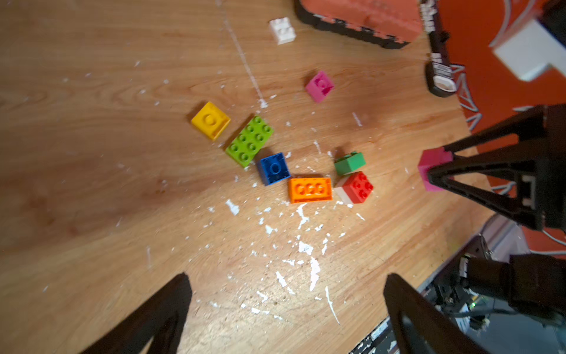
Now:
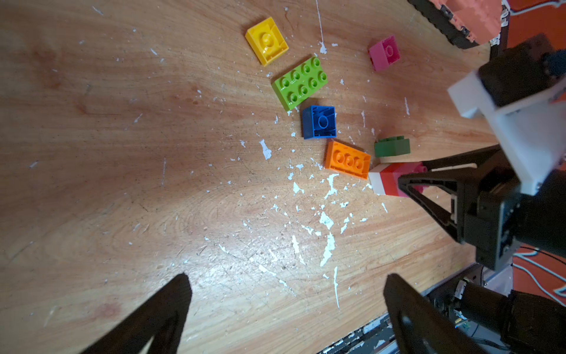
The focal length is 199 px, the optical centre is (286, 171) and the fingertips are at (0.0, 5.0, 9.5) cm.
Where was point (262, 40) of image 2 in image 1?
[206, 122]
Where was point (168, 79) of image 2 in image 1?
[136, 181]
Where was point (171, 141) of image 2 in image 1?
[149, 230]
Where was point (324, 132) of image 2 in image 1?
[278, 176]
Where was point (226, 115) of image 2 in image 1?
[191, 191]
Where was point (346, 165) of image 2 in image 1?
[310, 193]
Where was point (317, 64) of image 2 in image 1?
[259, 121]
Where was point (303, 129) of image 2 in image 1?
[262, 177]
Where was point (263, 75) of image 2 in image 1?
[215, 147]
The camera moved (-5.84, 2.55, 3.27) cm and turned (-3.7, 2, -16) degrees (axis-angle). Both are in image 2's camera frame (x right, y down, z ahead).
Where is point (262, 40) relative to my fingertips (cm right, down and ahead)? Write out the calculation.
In image 1: (206, 122)
Lens distortion: small
Without the rotation = (206, 122) rotated by (3.7, -2, 16) degrees = (215, 85)
Parallax in x = 215 - 262 = -47 px
Pixels from centre = 215 - 286 = -71 px
Depth = (focal length × move right - pixels from centre × move ahead) / parallax = (199 × (-5.84) - (-71) × 3.27) / (-47) = (-1162.16 - (-232.17)) / (-47) = -929.99 / (-47) = 19.8 cm
Right of the camera ≈ -2.4 cm
Down from the camera ≈ -12.2 cm
Offset = (right, down, depth) - fingertips = (-2.4, -12.2, 19.8) - (0.0, 5.0, 9.5) = (-2.4, -17.2, 10.3) cm
Is that point where the fingertips would close? no
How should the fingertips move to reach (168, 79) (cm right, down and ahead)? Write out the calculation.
In image 1: (136, 181)
Lens distortion: small, but non-square pixels can throw off triangulation
Depth by eye ≈ 16.7 cm
Right of the camera ≈ -10.0 cm
Down from the camera ≈ -7.3 cm
Offset = (right, down, depth) - fingertips = (-10.0, -7.3, 16.7) - (0.0, 5.0, 9.5) = (-10.0, -12.3, 7.2) cm
Is that point where the fingertips would close? no
